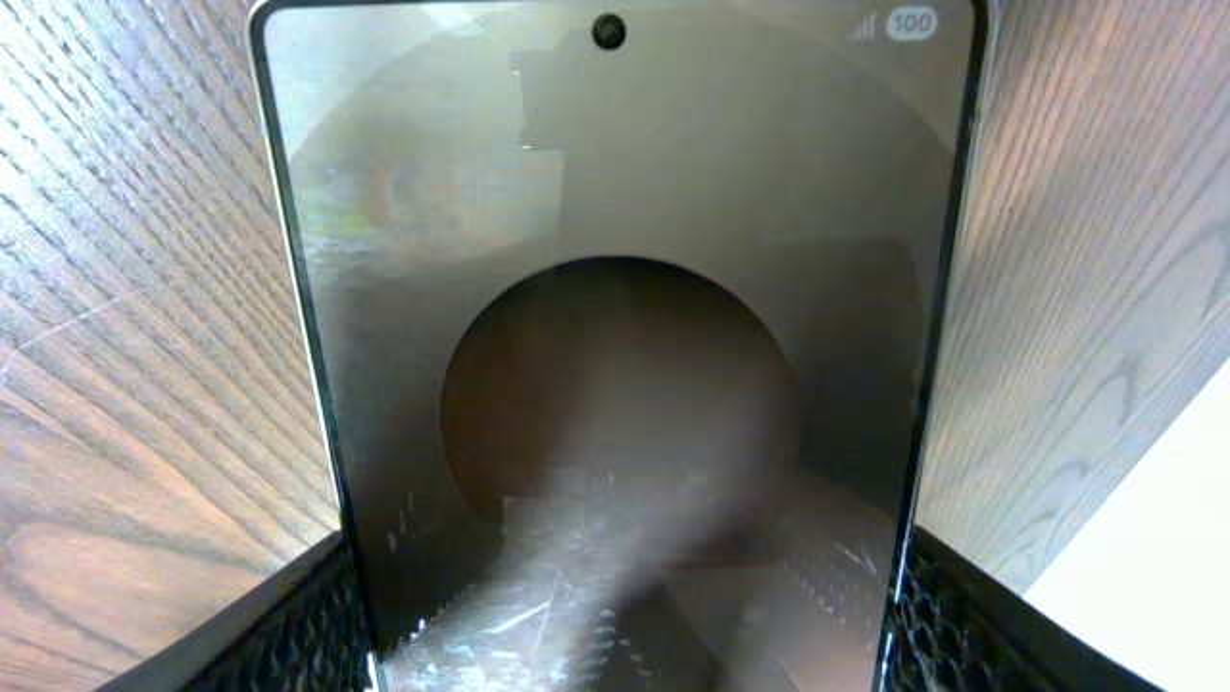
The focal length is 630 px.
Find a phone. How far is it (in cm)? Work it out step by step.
Position in the image: (621, 193)
Edges: (306, 345), (936, 345)
Apparent size = 936 - 306 = 630 px
Real size ≈ 8.0 cm
Distance = focal length * real size / apparent size = 630 * 8.0 / 630 = 8.0 cm
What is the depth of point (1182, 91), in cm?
20.9
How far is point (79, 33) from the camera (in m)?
0.108
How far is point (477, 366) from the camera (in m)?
0.082
